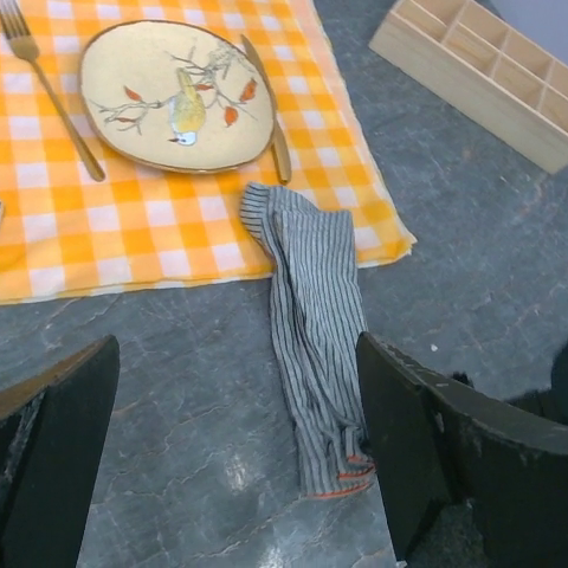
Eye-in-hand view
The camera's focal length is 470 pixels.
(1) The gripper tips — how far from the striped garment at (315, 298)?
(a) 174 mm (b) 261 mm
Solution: b
